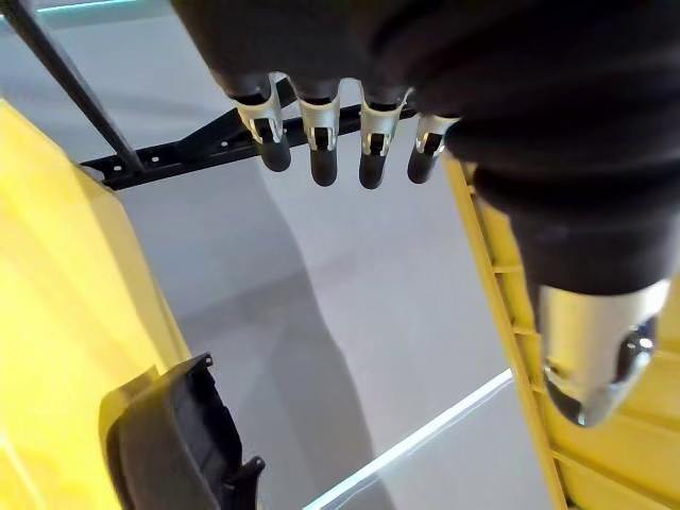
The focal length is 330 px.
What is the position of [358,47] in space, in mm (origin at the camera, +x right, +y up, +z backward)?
(2, 41, -61)

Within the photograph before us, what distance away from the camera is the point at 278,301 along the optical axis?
0.76m

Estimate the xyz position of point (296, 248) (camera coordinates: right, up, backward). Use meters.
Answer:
(-0.117, 0.059, -0.776)

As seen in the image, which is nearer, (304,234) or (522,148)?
(522,148)

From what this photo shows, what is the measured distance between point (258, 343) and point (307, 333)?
0.11 metres

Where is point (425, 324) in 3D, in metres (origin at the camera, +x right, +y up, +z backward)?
(0.207, -0.135, -0.876)

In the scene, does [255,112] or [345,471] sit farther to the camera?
[345,471]

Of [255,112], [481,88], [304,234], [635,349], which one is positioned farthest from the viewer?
[304,234]

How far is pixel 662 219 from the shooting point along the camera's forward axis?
0.189 ft

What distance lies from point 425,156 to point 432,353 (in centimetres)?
77.3

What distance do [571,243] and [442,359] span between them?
88.2 cm

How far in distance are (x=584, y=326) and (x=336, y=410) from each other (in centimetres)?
78.8

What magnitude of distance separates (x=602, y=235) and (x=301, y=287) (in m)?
0.73

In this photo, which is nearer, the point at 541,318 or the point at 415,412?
the point at 541,318

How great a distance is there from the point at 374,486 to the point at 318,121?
0.89 metres

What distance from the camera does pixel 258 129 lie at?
14.6 centimetres

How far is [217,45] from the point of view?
0.239 feet

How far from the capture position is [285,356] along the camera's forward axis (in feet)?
2.49

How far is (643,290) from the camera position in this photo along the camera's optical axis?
0.07 meters

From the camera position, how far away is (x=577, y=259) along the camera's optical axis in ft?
0.22

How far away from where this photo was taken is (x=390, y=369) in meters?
0.84

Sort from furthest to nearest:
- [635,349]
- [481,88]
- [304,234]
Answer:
[304,234] > [635,349] > [481,88]

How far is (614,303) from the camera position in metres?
0.07
